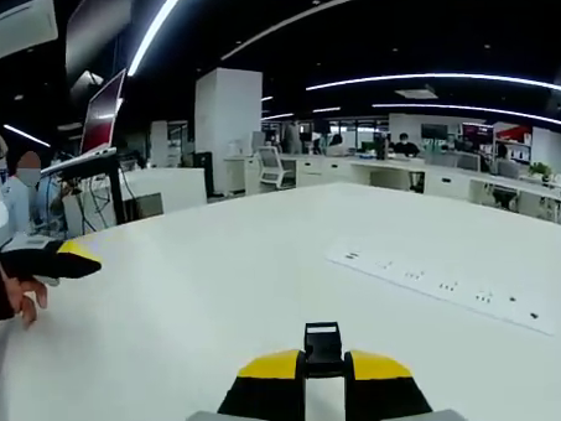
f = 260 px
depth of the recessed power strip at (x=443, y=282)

Roughly 0.24 m

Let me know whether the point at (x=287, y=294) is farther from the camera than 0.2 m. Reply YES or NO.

YES

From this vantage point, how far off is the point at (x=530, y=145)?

Roughly 3.33 m

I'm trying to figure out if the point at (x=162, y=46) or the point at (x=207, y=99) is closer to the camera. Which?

The point at (x=162, y=46)

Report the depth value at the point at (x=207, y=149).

Roughly 4.87 m

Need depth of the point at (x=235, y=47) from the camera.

Roughly 3.80 m

